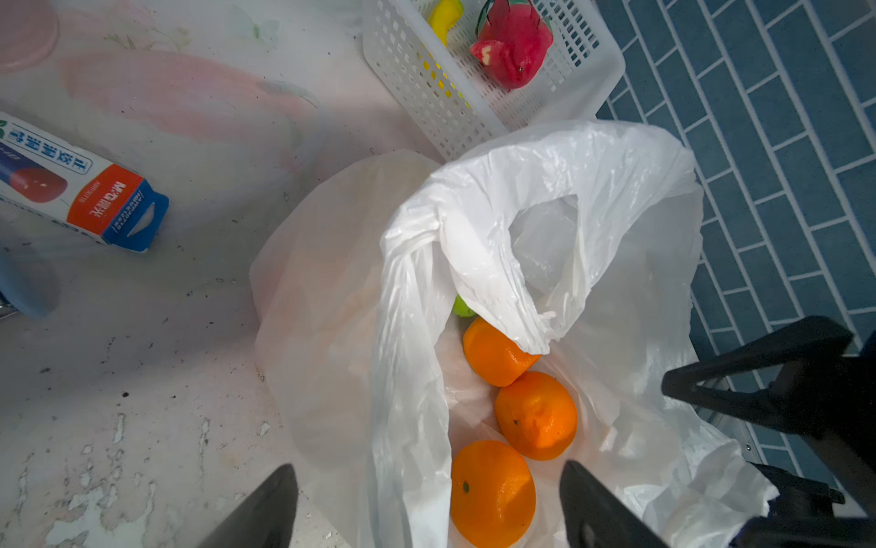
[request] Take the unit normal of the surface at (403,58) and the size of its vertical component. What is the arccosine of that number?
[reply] 74°
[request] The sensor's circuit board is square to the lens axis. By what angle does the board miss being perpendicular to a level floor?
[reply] 55°
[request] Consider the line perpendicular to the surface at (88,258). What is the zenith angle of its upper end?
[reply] 0°
